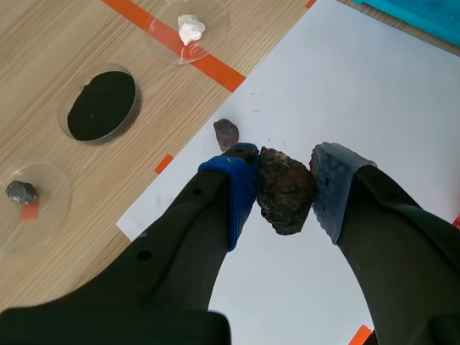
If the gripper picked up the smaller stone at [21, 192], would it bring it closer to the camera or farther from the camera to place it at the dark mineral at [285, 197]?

closer

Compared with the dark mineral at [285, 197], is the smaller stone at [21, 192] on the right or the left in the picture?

left

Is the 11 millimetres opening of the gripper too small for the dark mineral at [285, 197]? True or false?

True

